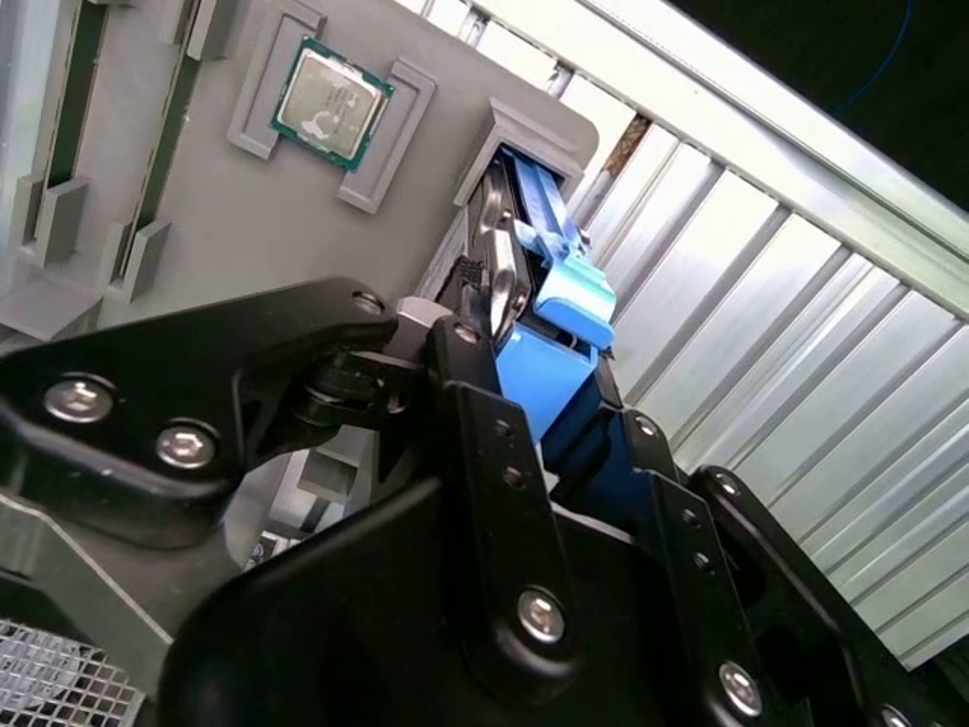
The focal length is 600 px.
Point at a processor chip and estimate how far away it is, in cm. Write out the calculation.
Position in the image: (330, 105)
Edges: (287, 83), (374, 126)
Apparent size = sqrt((374 - 287)^2 + (126 - 83)^2) = 97 px
Real size: about 3.6 cm
Distance from the camera = focal length * real size / apparent size = 600 * 3.6 / 97 = 22.3 cm
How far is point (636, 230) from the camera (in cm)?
27.7
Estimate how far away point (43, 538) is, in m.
0.062
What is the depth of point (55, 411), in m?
0.062
